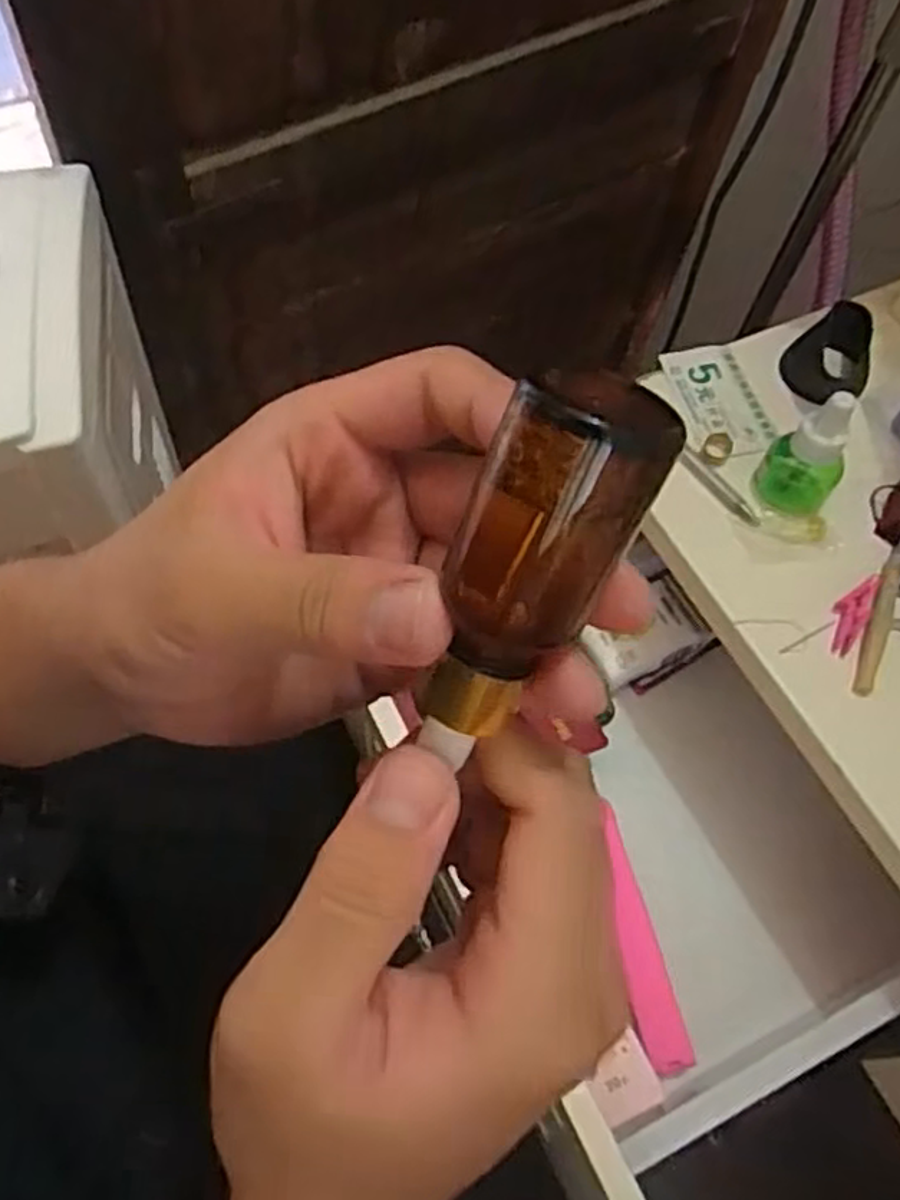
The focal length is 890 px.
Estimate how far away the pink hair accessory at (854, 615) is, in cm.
50.1
